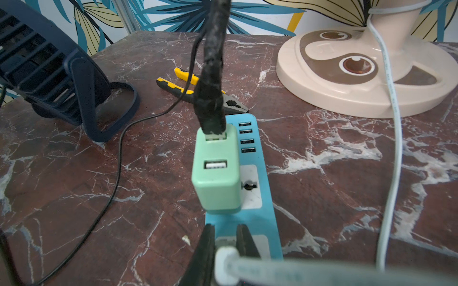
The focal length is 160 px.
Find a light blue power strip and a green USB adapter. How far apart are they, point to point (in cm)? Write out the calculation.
Light blue power strip: pixel (258, 217), depth: about 10.4 cm
Green USB adapter: pixel (216, 173), depth: about 8.7 cm
Offset across the image: about 4.0 cm
Depth offset = 10.4 - 8.7 = 1.7 cm
Distance = sqrt(offset across the image^2 + depth offset^2) = sqrt(4.0^2 + 1.7^2) = 4.3 cm
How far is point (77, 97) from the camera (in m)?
0.18
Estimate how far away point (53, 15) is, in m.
0.39
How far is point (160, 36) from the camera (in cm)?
45.9
